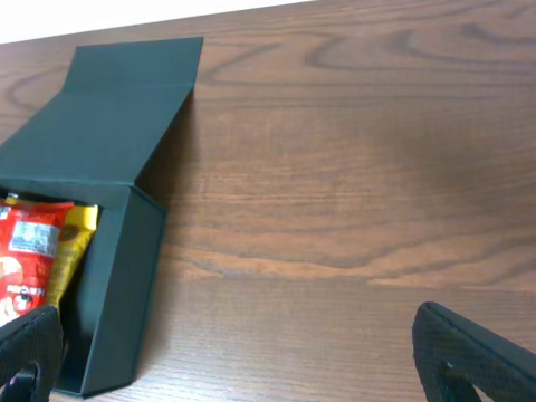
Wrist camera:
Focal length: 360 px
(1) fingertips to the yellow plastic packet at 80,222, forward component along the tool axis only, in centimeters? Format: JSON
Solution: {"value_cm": 28.6}
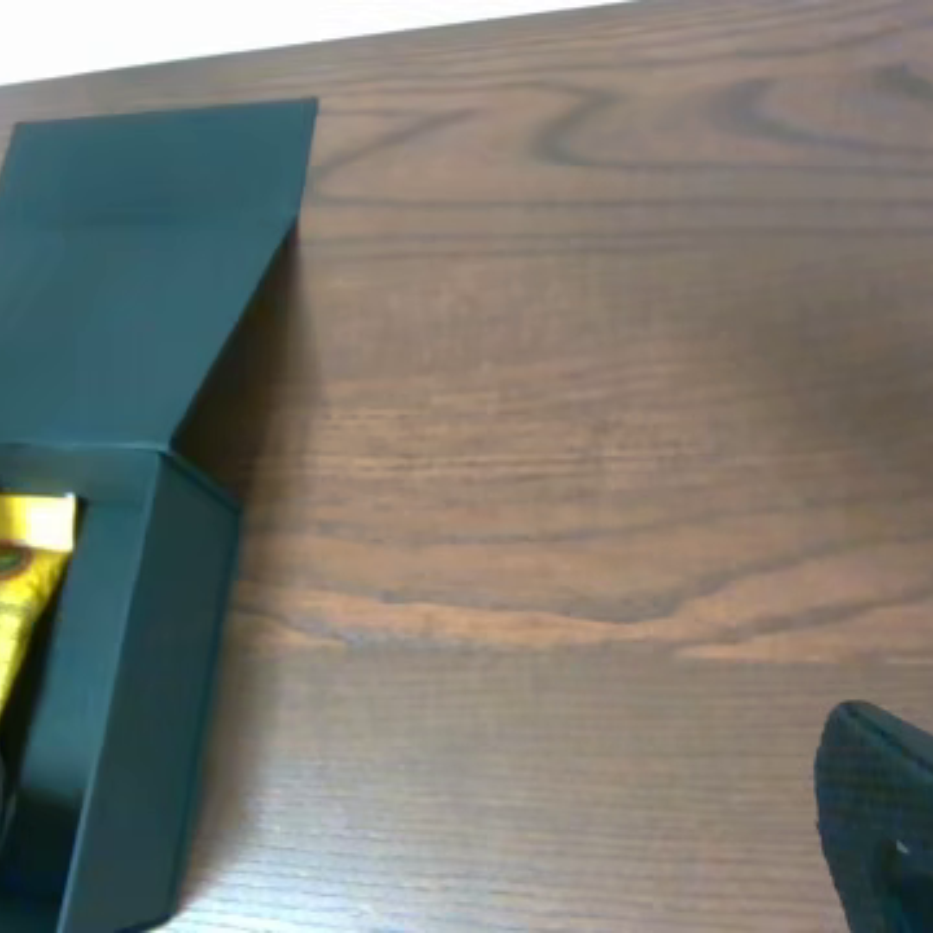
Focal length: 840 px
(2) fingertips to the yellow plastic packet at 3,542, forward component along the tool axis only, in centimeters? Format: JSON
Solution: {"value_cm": 27.5}
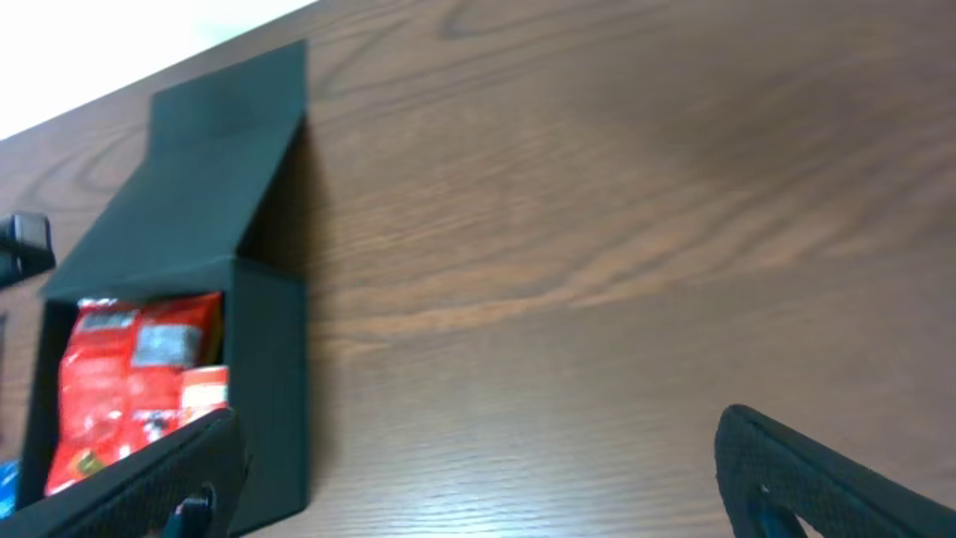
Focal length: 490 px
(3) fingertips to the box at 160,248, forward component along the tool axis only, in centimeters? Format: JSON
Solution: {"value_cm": 27.1}
